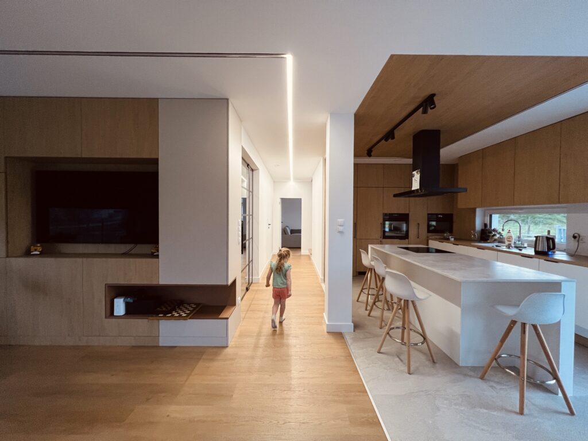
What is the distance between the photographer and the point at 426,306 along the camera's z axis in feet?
9.36

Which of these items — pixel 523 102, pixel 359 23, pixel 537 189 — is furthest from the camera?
pixel 537 189

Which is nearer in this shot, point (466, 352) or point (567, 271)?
point (466, 352)

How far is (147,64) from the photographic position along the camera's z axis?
6.59ft

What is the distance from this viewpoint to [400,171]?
228 inches

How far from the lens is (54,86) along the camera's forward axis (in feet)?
7.77

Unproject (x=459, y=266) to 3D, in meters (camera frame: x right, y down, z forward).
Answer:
(1.70, 0.47, 2.48)

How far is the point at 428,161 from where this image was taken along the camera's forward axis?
3.67 m

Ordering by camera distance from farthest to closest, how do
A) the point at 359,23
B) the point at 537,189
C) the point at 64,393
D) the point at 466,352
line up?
the point at 537,189 → the point at 466,352 → the point at 64,393 → the point at 359,23

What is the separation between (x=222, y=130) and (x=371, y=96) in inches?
64.5

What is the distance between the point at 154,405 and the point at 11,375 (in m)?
1.49

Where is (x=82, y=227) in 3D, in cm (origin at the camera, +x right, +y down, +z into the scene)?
(-248, 8, 282)

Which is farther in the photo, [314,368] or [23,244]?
[23,244]

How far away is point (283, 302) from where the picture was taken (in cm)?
319

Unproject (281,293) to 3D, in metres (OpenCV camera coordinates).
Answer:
(-0.16, 0.95, 3.12)

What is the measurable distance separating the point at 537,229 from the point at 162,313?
6.01 meters

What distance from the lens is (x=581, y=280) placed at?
8.73ft

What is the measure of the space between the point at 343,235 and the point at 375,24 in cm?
202

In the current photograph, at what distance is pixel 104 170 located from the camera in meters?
2.97

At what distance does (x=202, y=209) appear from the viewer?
2.60m

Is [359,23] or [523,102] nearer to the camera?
[359,23]

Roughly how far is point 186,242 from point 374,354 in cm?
227

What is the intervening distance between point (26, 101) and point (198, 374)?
10.9 feet
